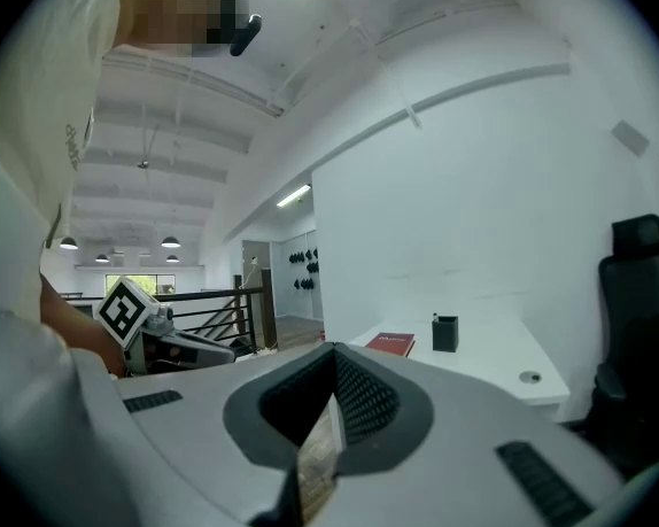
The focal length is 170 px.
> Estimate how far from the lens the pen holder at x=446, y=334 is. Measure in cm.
It's 53 centimeters away.
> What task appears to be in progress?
Operating hand-held grippers near a desk
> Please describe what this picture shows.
A wide-angle view from a gripper device shows a bright white office interior with a desk holding a red book and a dark container, a black chair on the right, and a person partly visible on the left beside a device with a black-and-white marker.
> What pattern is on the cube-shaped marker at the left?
A black-and-white square code pattern
